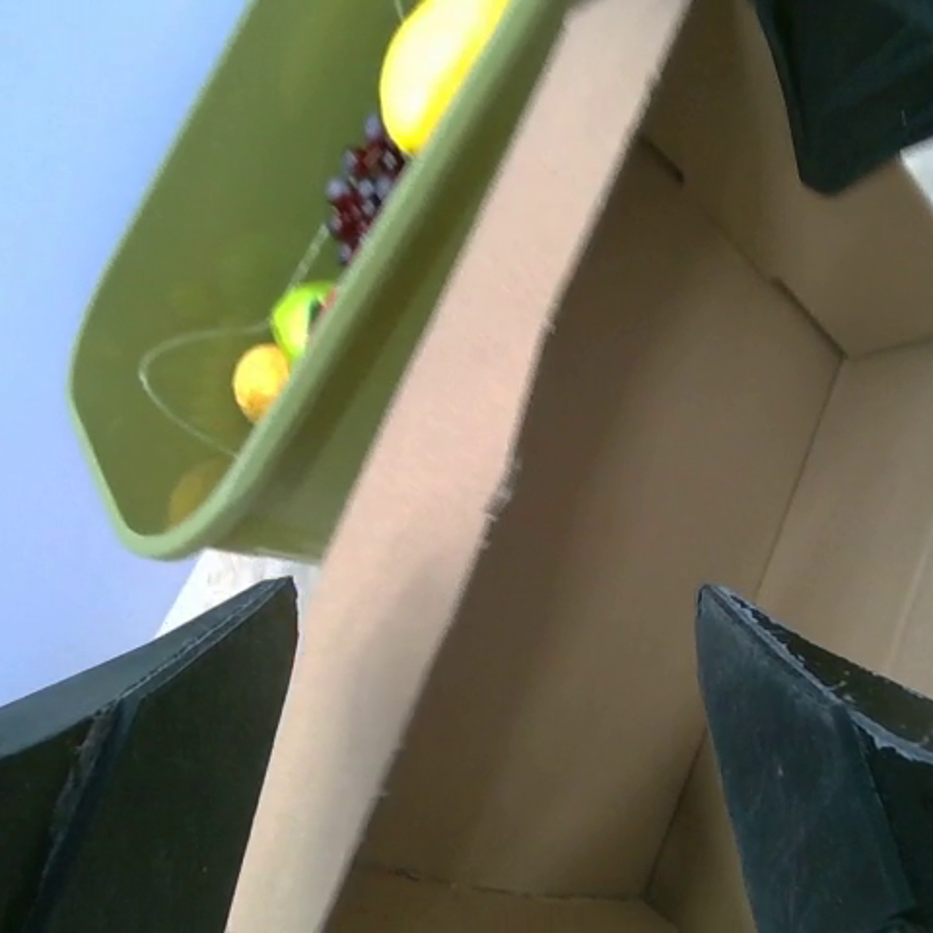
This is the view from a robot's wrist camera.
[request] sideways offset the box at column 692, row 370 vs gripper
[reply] My estimate is 0.068 metres right.
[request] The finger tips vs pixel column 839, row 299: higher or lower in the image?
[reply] The finger tips are lower in the image.
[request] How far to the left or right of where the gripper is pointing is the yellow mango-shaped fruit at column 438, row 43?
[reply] 0.040 metres left.
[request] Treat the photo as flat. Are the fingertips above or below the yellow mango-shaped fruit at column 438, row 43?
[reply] The fingertips appear below the yellow mango-shaped fruit at column 438, row 43 in the photo.
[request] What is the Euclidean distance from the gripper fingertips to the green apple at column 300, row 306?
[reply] Around 0.351 metres to the green apple at column 300, row 306.
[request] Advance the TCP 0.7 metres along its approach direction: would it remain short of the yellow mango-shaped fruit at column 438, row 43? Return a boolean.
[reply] false
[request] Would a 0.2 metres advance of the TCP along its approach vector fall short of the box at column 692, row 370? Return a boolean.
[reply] false
